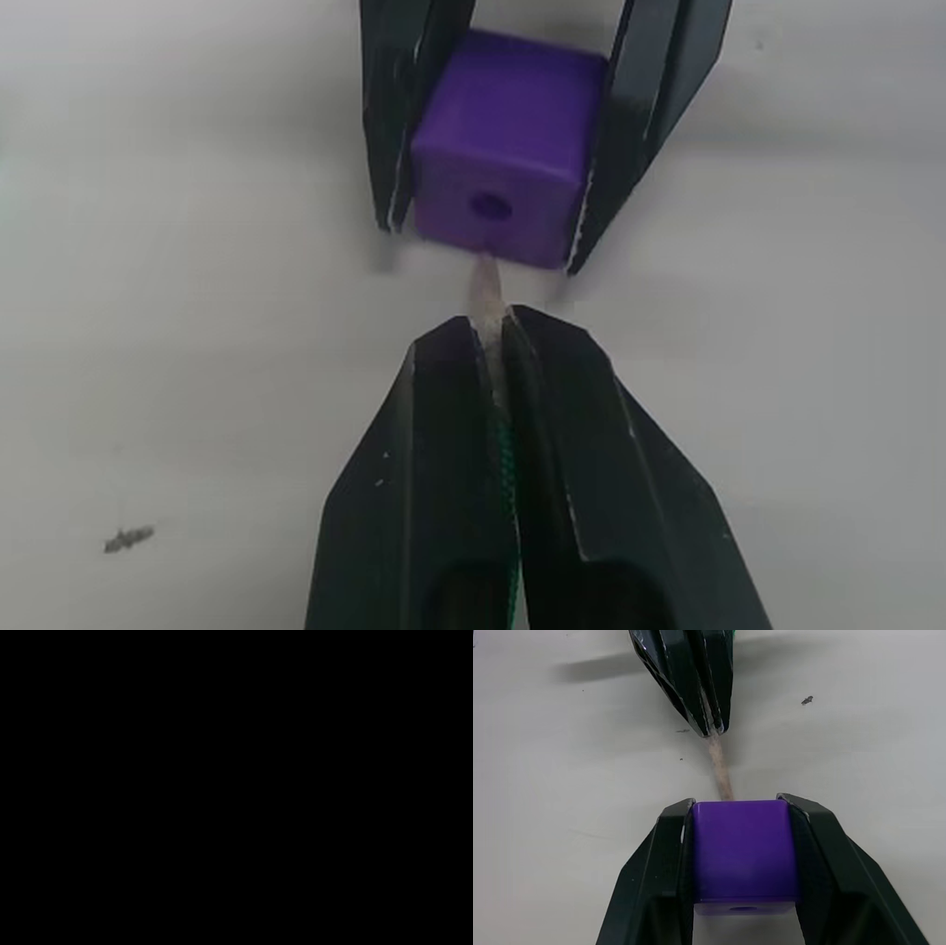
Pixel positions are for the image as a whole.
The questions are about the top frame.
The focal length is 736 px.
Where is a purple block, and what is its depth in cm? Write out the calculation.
Position in the image: (508, 170)
Edges: (478, 252), (527, 41)
Size in the image = sqrt((527 - 478)^2 + (252 - 41)^2) = 217 px
Actual size: about 4.1 cm
Distance = focal length * actual size / size in the image = 736 * 4.1 / 217 = 13.9 cm
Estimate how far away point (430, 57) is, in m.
0.128
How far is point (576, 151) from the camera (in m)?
0.126
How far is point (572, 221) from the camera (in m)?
0.132
